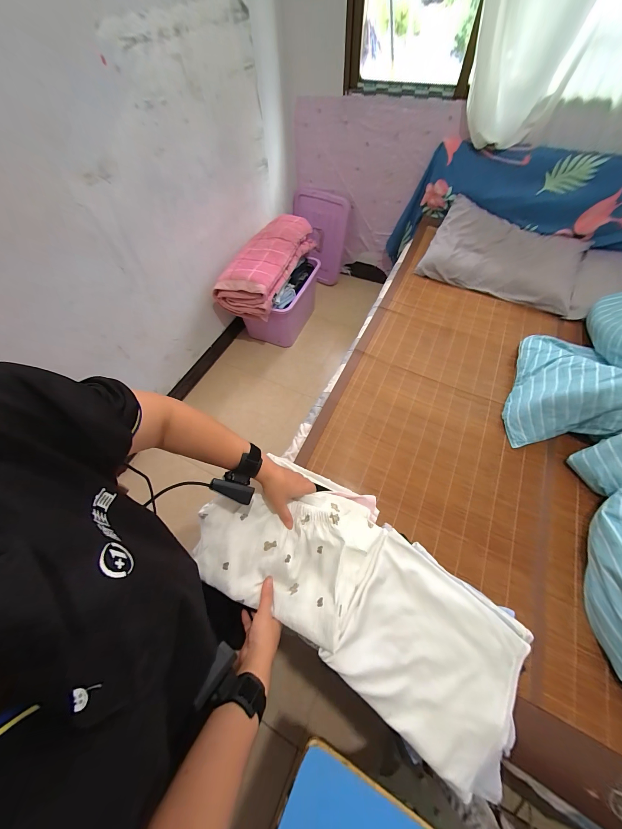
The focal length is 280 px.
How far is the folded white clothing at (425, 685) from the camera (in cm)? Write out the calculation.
Edges: (387, 530), (496, 805)
True size ≈ 47.6 cm
Size in pixels = √((496 − 387)² + (805 − 530)²) = 296 px
Distance from the camera = focal length × true size / size in pixels = 280 × 47.6 / 296 = 45.0 cm
